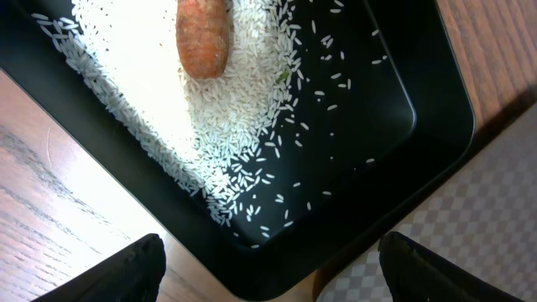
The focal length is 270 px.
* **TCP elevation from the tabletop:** 9.4cm.
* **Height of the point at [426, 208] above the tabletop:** 0.0cm.
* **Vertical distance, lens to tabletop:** 17.3cm.
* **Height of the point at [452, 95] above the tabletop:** 2.8cm.
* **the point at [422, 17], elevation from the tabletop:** 2.7cm.
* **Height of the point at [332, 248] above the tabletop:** 3.8cm.
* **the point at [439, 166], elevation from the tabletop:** 3.4cm.
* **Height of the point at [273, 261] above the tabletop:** 1.8cm.
